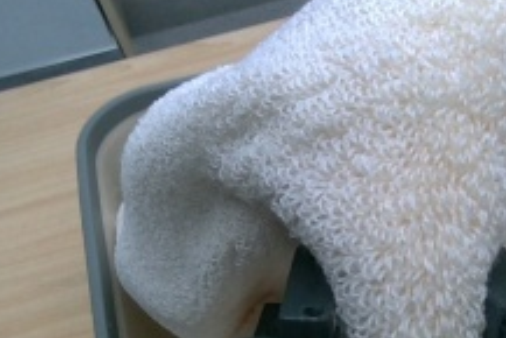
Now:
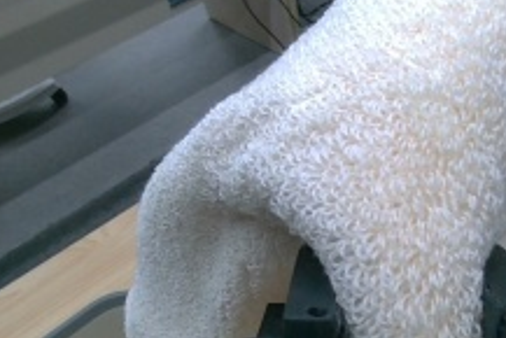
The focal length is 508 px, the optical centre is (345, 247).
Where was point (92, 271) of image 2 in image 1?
hidden
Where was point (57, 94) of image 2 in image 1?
out of view
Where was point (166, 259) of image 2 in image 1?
moved
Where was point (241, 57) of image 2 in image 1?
out of view
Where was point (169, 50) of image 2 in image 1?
out of view
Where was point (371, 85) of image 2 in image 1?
moved
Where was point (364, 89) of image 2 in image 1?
moved
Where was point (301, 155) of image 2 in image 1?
moved
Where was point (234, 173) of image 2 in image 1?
moved
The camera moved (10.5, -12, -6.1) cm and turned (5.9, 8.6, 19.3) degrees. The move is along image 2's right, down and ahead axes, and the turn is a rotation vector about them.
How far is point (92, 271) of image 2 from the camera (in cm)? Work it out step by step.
Match in image 1: hidden, so can't triangulate
Depth ≈ 49.1 cm
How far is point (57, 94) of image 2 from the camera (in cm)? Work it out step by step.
Match in image 1: out of view, so can't triangulate
Depth ≈ 175.3 cm
